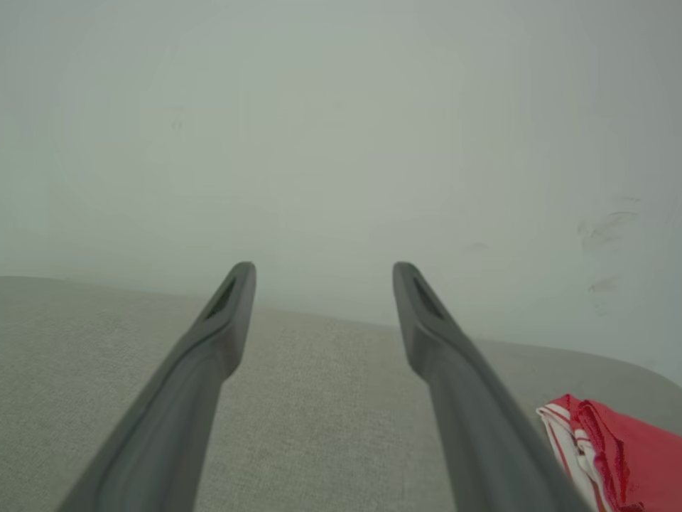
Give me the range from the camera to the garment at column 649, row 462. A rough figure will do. 24 cm.
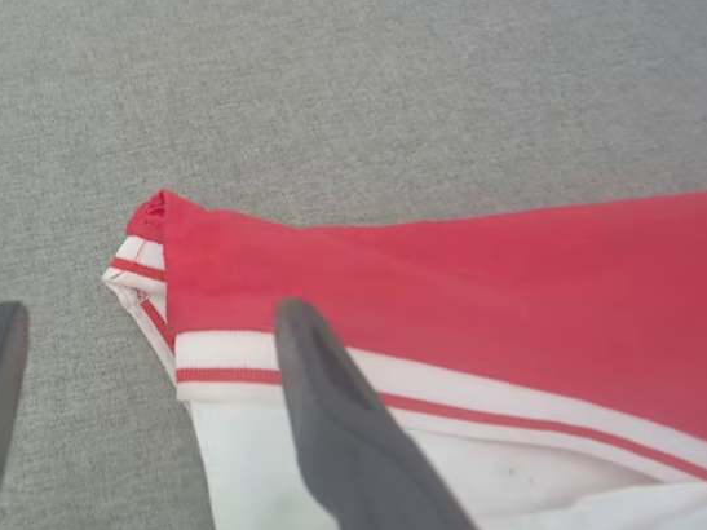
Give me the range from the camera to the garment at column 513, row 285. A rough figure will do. 22 cm.
